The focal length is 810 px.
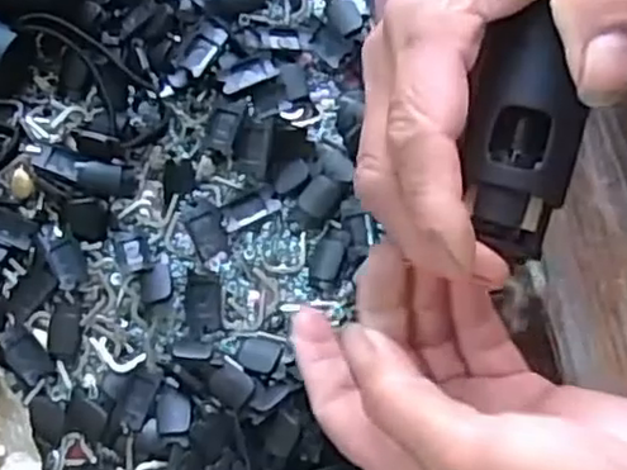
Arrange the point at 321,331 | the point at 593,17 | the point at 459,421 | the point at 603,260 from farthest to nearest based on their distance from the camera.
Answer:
the point at 603,260, the point at 321,331, the point at 459,421, the point at 593,17

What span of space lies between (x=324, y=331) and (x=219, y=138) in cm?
9.2

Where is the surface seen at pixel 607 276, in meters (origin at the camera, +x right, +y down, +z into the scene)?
(0.108, 0.015, 0.319)

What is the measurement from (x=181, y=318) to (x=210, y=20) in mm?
126

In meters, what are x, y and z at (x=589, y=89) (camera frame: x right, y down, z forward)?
(0.065, -0.035, 0.202)

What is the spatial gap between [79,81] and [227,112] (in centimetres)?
7.3

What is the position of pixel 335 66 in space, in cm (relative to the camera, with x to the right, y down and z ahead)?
(0.9, -7.3, 34.9)

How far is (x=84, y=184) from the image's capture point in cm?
33.0

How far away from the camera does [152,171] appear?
34.1cm

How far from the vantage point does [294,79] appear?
0.334 metres

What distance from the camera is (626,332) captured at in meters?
0.313

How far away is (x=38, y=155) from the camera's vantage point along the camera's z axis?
0.335 m

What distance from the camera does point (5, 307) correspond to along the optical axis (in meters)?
0.321

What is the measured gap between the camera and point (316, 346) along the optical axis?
0.942 ft

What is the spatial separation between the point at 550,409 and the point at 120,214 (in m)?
0.179

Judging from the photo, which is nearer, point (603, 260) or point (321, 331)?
point (321, 331)

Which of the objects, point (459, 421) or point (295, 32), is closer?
point (459, 421)

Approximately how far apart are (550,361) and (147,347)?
0.154m

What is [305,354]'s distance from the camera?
287 mm

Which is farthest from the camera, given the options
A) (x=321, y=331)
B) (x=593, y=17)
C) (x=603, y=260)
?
(x=603, y=260)

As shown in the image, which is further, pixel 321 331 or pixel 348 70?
pixel 348 70

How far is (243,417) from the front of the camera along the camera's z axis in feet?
0.998

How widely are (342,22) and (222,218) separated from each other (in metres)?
0.101
